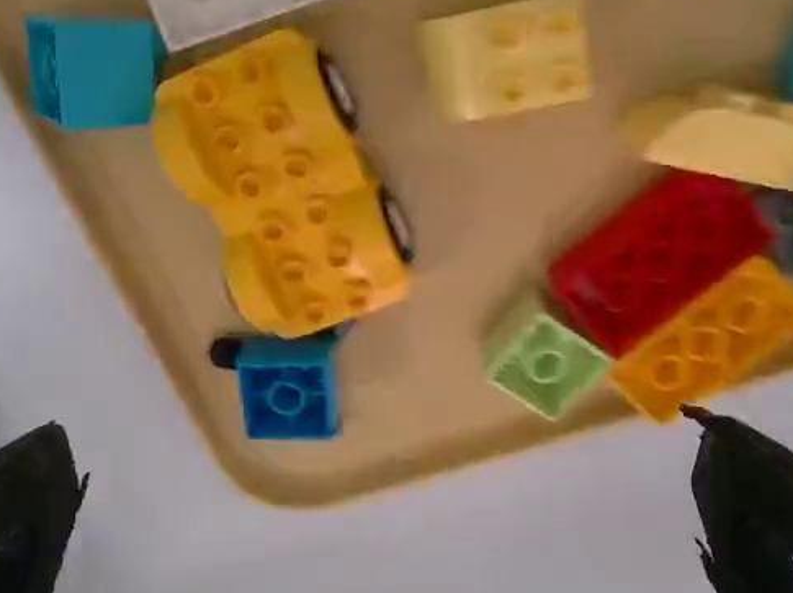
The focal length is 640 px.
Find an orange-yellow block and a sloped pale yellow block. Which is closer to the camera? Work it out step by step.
Orange-yellow block: at (712, 338), depth: about 21.3 cm
Sloped pale yellow block: at (731, 142), depth: about 18.2 cm
Depths: 18.2 < 21.3
Answer: sloped pale yellow block
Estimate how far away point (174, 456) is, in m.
0.269
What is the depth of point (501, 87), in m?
0.192
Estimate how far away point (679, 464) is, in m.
0.259
